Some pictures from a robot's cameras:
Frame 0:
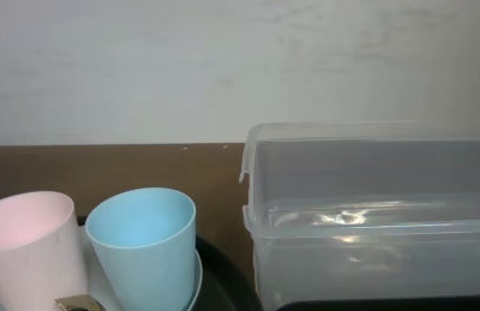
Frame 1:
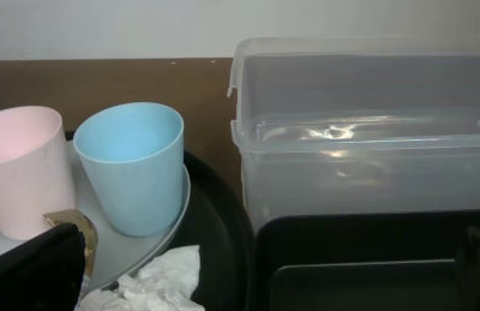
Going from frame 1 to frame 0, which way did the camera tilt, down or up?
Up.

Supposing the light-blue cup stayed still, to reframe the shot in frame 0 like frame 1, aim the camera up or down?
Down.

